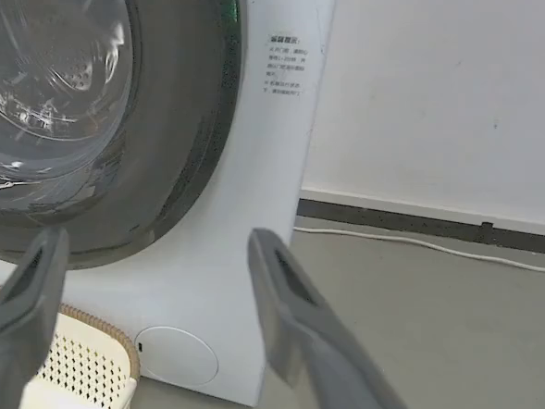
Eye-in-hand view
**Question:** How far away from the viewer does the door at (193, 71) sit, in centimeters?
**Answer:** 35.2 centimeters

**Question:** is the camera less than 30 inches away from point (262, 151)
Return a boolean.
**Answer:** true

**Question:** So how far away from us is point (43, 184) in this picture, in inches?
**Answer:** 18.0 inches

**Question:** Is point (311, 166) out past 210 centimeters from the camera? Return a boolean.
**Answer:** false

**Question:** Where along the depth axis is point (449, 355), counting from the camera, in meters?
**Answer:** 0.795 meters

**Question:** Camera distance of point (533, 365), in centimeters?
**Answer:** 80.6 centimeters

